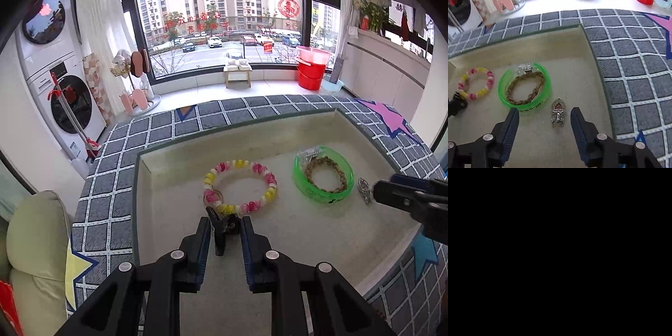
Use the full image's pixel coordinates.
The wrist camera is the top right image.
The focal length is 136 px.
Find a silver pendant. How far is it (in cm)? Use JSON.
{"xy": [557, 113], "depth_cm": 15.4}
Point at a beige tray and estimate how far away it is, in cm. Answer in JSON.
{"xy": [592, 50], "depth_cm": 16.4}
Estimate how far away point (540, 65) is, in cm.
18.8
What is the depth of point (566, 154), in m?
0.130
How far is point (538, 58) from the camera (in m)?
0.217
